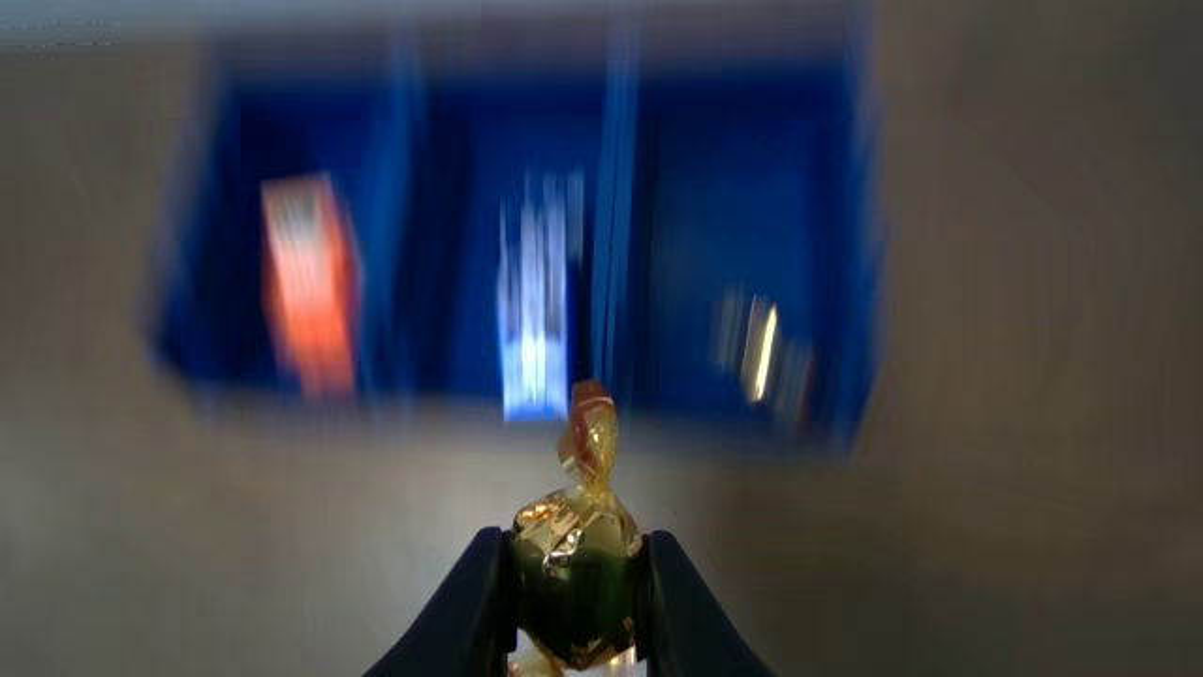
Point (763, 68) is 3.2 cm above the table.
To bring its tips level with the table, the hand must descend 18.7 cm.
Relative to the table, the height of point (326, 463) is 0.0 cm.
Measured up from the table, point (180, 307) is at 5.1 cm.
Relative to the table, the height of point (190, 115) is 0.0 cm.
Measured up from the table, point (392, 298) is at 5.3 cm.
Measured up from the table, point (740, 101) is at 1.7 cm.
